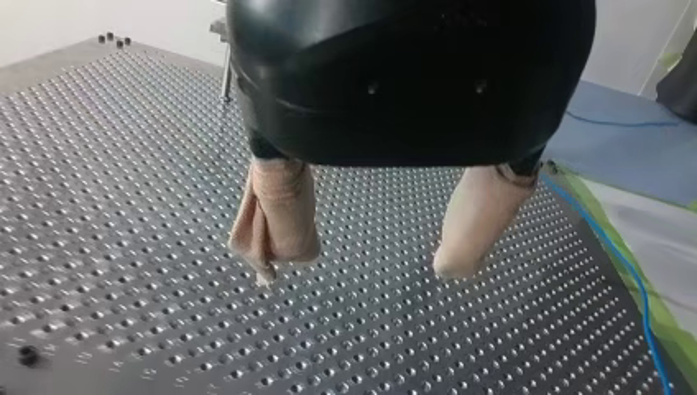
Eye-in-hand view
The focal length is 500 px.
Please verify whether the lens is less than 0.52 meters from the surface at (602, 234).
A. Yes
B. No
B

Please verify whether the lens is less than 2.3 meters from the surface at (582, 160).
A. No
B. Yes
B

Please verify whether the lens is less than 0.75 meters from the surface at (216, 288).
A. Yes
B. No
A

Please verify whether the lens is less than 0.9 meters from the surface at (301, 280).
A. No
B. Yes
B

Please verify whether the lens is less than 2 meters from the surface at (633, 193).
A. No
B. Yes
B

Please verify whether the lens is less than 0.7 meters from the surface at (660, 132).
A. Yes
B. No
B

